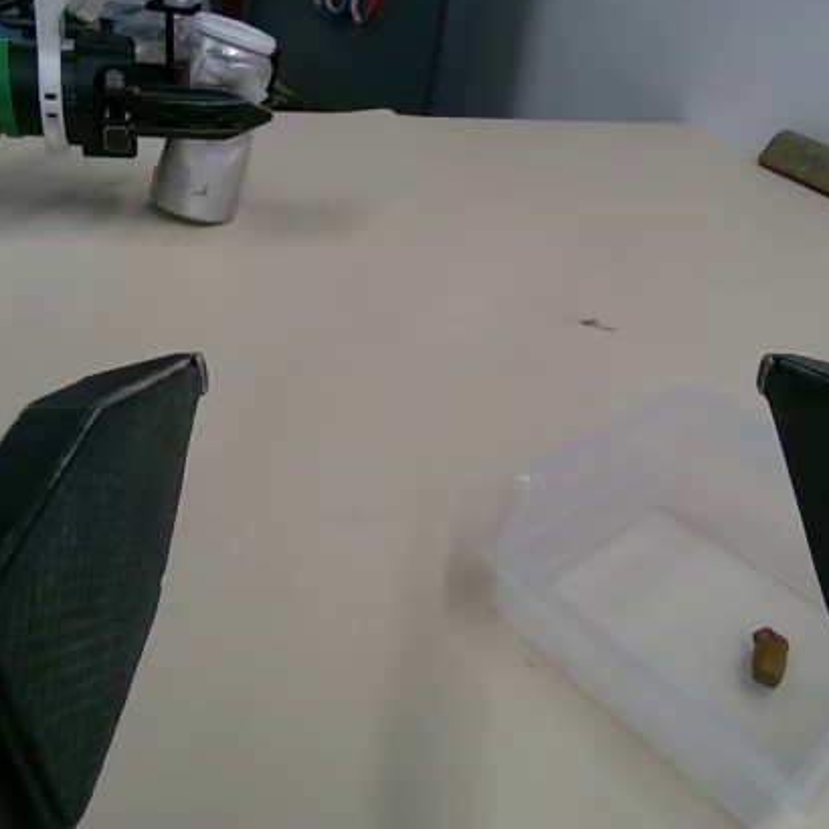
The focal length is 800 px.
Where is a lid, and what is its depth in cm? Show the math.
Pixel: (213, 25)
Edge pixels: (194, 17), (275, 49)
Size in the image = sqrt((275 - 194)^2 + (49 - 17)^2) = 87 px
Actual size: about 4.5 cm
Distance from the camera = focal length * actual size / size in the image = 800 * 4.5 / 87 = 41.4 cm
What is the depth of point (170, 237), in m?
0.469
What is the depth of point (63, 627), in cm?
6.4
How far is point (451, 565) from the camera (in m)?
0.271
